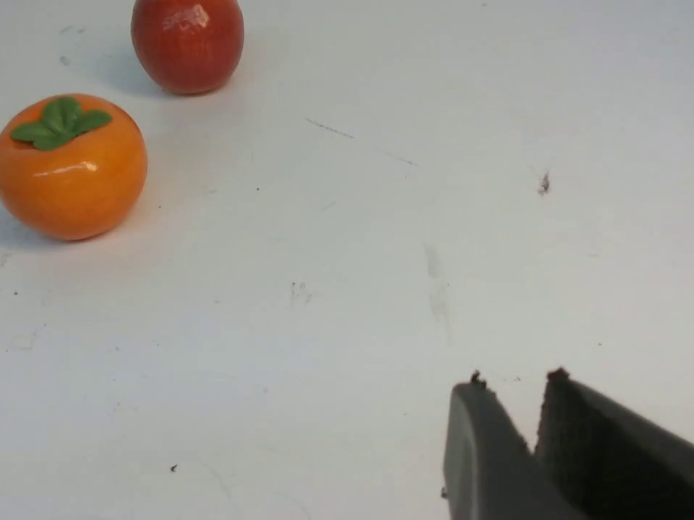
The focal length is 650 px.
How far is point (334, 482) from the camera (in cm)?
24.4
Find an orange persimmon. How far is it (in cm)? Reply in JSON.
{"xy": [68, 165], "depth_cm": 33.4}
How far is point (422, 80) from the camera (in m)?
0.461
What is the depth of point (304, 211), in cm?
36.7
